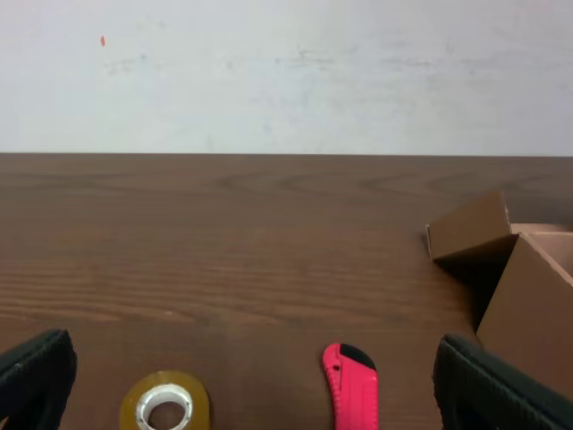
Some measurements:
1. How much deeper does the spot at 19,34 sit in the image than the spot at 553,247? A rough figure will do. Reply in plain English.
The spot at 19,34 is 19 cm farther back.
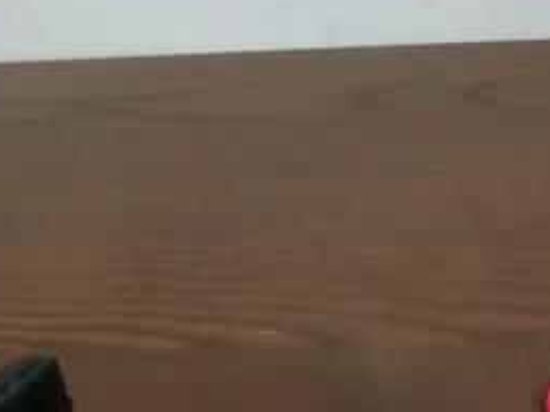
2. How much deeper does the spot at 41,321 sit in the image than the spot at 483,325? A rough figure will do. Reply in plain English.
The spot at 41,321 is 5 cm farther back.
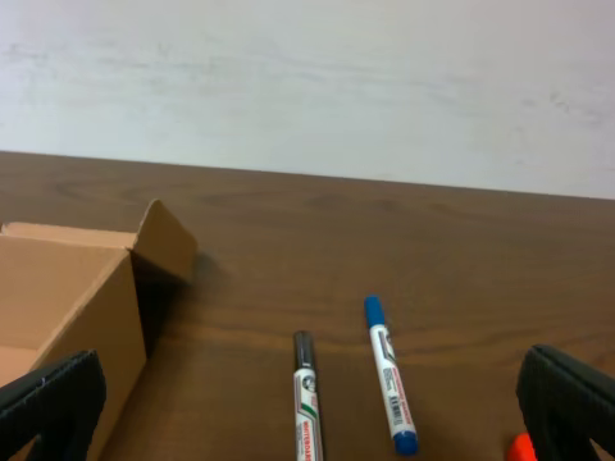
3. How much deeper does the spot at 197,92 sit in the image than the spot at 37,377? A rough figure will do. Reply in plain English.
The spot at 197,92 is 46 cm farther back.
